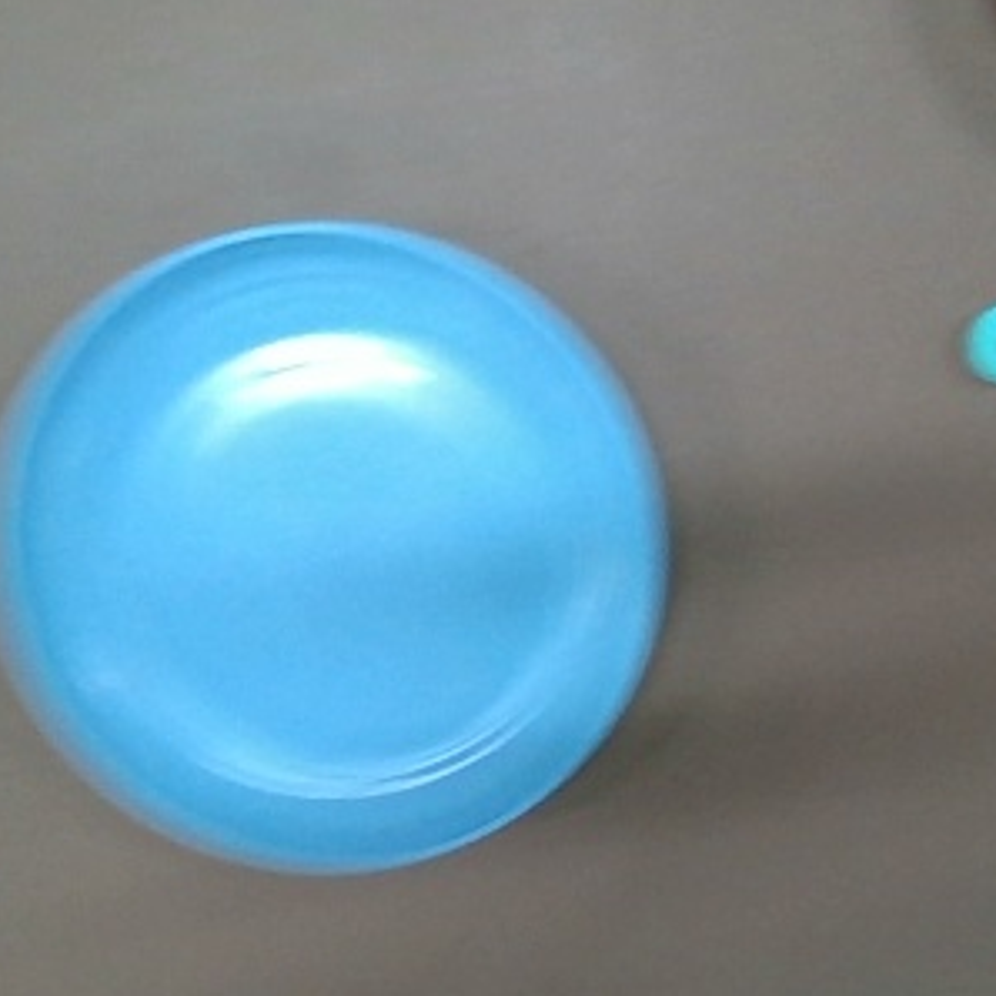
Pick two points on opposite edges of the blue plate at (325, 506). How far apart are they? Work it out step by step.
True size: about 19.8 cm
Edges: (324, 225), (324, 870)
Apparent size = 870 - 225 = 645 px
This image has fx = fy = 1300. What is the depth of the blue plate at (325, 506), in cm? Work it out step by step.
Depth = focal length * true size / apparent size = 1300 * 19.8 / 645 = 39.9 cm
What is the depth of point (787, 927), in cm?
44.6
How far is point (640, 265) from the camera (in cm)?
40.2
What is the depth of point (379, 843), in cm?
41.3
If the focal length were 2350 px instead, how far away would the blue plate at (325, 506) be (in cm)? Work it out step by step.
Depth = focal length * true size / apparent size = 2350 * 19.8 / 645 = 72.1 cm
